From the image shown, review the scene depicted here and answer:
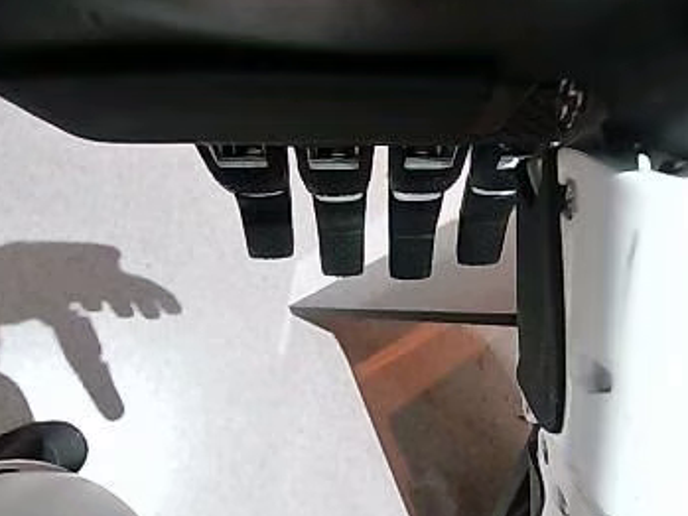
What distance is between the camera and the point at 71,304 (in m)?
0.583

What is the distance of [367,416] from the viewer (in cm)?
69.5

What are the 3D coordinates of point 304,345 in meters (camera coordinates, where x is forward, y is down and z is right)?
(0.677, 0.095, -0.042)

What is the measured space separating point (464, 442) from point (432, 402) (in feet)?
0.215

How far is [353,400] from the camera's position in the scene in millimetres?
691

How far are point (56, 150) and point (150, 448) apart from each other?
0.285 meters

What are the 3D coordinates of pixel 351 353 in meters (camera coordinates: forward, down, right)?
(0.701, 0.107, 0.009)

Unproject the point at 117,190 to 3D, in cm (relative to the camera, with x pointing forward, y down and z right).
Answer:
(62.5, -6.2, -21.3)

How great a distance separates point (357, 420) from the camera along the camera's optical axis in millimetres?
687

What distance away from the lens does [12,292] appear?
0.564 metres

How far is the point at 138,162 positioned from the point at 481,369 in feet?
1.509

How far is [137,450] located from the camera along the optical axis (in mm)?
579

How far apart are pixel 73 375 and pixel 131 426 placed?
0.067m

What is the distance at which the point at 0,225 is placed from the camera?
57.2 cm

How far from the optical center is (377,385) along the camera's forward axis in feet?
2.322

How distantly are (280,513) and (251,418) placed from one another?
100mm

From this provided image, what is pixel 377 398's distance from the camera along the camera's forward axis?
70.4 cm
